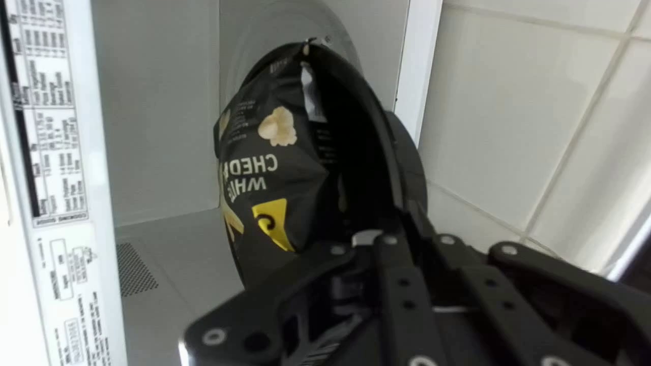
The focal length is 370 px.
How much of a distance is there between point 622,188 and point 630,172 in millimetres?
12

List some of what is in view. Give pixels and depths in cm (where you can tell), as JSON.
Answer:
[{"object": "black popcorn bag", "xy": [274, 167], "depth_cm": 16.5}, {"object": "glass turntable", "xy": [285, 25]}, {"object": "bowl", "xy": [410, 158]}]

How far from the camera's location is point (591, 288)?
0.331ft

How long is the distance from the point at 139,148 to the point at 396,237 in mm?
505

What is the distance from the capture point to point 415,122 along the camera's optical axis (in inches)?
13.56

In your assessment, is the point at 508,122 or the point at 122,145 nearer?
the point at 508,122

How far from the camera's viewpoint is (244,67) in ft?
1.688

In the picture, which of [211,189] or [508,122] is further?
[211,189]

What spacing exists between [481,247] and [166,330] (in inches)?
12.79

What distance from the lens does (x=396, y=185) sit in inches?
5.86

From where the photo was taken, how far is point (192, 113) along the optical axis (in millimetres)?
573

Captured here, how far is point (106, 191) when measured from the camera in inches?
7.62

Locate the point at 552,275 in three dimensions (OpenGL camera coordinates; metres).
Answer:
(0.064, -0.026, -0.107)

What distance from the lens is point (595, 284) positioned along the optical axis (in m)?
0.103

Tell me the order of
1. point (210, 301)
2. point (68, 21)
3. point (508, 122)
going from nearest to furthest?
point (68, 21) < point (508, 122) < point (210, 301)

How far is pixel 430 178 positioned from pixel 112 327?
29.0cm

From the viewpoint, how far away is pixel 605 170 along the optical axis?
0.260 m

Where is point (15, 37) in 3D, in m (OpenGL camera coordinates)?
(-0.126, 0.059, -0.151)
